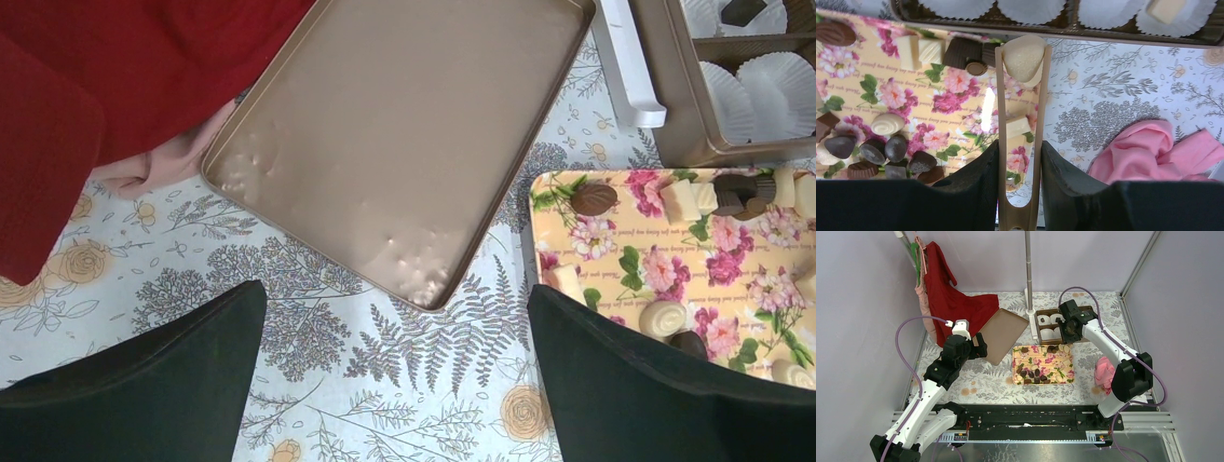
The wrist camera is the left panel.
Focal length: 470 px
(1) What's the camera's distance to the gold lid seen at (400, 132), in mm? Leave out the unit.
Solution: 368
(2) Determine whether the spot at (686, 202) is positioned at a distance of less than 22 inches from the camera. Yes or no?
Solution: Yes.
